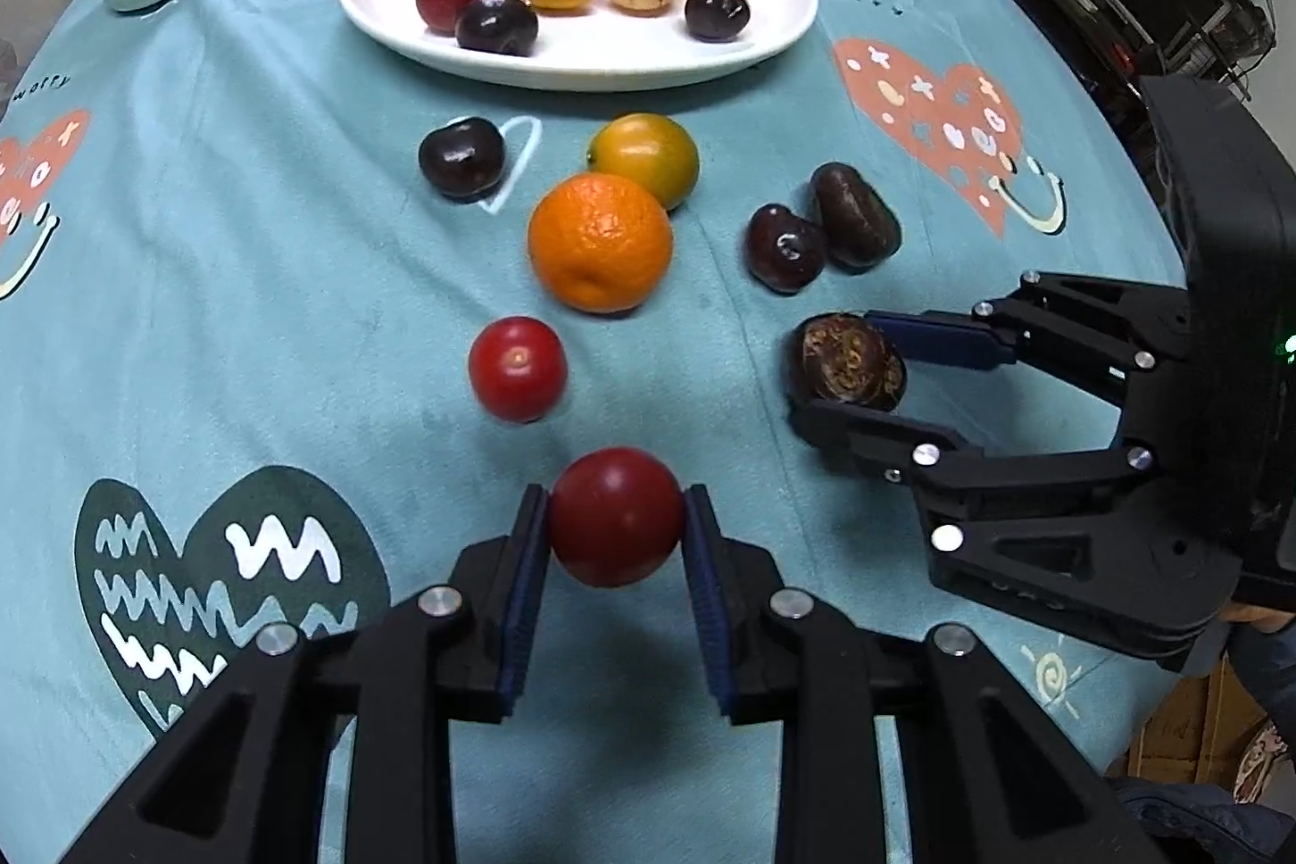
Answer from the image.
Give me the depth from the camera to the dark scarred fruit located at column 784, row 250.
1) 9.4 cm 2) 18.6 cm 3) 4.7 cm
2)
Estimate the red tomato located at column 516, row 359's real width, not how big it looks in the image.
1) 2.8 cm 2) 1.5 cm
1)
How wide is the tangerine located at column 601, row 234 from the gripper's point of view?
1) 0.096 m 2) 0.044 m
2)
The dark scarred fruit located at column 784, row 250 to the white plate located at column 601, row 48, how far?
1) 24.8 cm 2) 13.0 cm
2)
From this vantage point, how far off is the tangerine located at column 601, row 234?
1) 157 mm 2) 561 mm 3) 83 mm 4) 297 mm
1)
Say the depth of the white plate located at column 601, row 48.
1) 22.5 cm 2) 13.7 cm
1)
